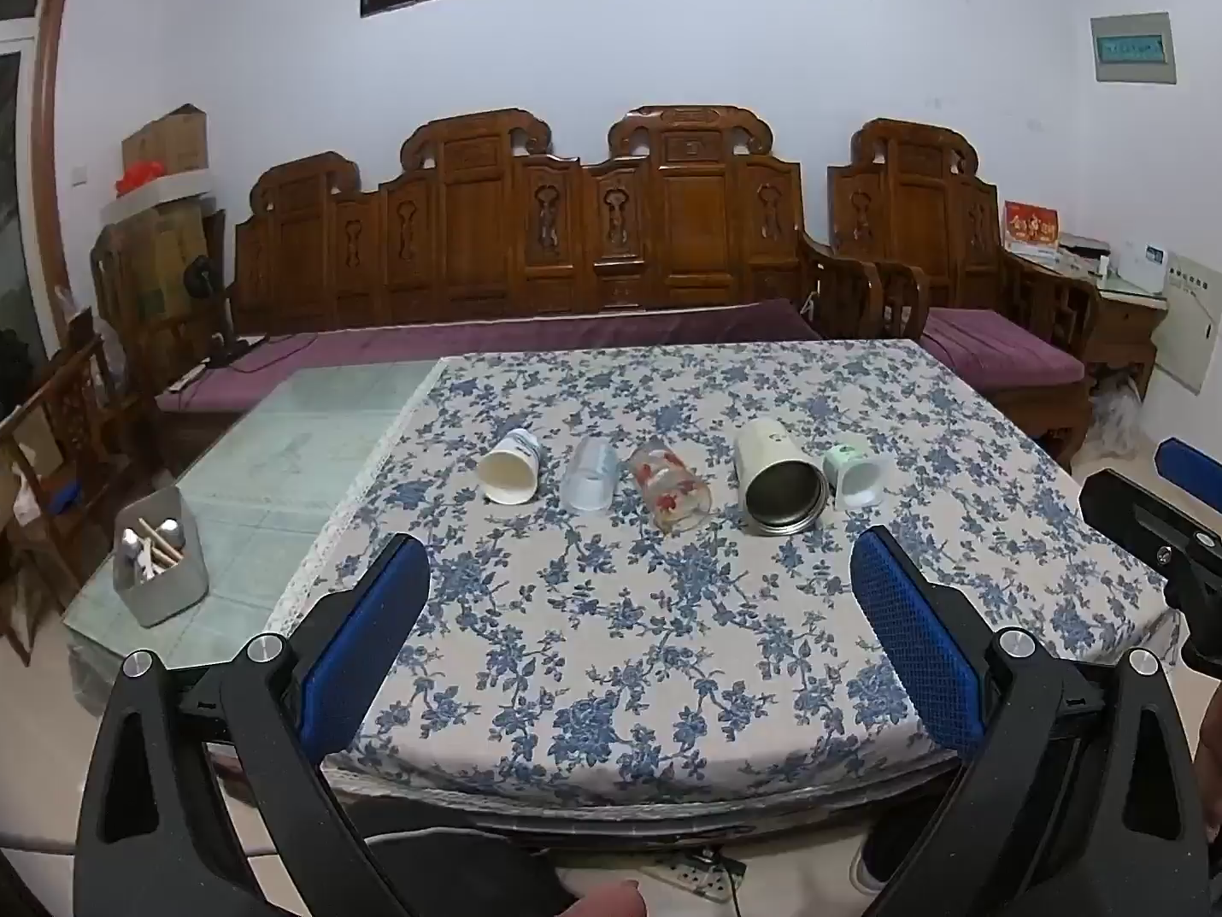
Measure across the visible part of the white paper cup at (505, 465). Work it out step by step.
True span ≈ 6.9 cm
Endpoints: (479, 462), (539, 469)
Span in pixels = sqrt((539 - 479)^2 + (469 - 462)^2) = 60 px
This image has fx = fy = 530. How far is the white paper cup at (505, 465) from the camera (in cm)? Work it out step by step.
Depth = focal length * true span / span in pixels = 530 * 6.9 / 60 = 61.0 cm
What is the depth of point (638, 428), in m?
0.738
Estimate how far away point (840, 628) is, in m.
0.403
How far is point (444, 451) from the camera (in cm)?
69.0
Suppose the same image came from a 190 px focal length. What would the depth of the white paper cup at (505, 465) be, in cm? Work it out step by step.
Depth = focal length * true span / span in pixels = 190 * 6.9 / 60 = 21.9 cm
